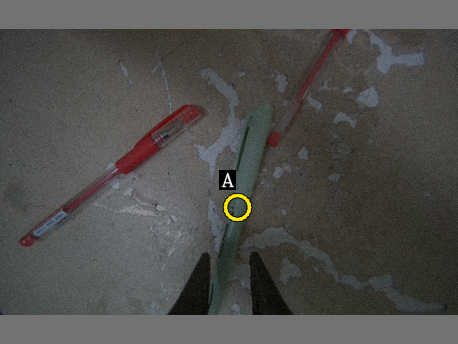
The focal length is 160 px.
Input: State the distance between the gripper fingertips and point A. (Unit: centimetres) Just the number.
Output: 3.0
